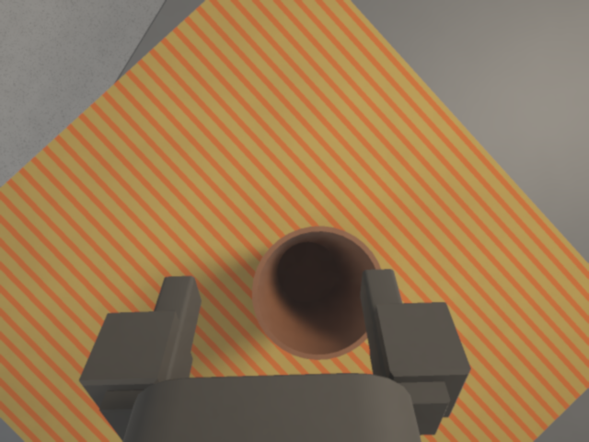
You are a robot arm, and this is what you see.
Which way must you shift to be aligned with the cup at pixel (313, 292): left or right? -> Right.
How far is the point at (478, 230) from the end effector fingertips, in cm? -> 23.6 cm.
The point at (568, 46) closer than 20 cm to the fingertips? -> No.
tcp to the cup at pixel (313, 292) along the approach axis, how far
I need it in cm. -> 10.9 cm.
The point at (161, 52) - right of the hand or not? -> No.
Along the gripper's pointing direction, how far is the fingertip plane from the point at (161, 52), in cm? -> 22.8 cm.
